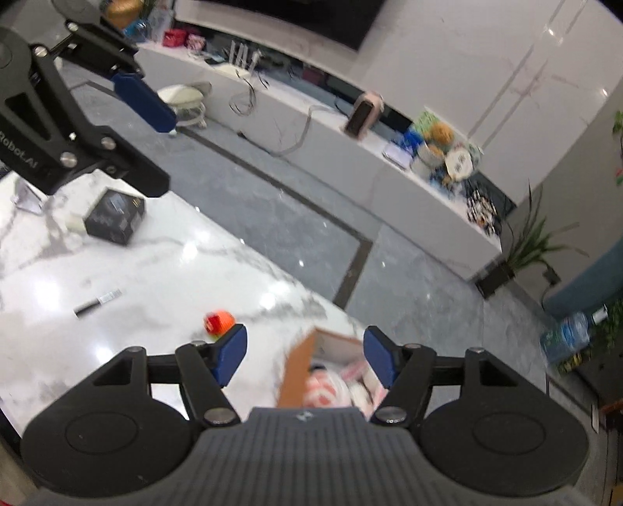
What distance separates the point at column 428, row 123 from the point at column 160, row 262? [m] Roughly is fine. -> 1.3 metres
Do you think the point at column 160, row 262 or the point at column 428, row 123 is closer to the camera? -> the point at column 160, row 262
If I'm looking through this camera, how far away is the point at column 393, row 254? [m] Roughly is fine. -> 1.3 metres
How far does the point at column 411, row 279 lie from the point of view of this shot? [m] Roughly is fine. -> 1.2 metres
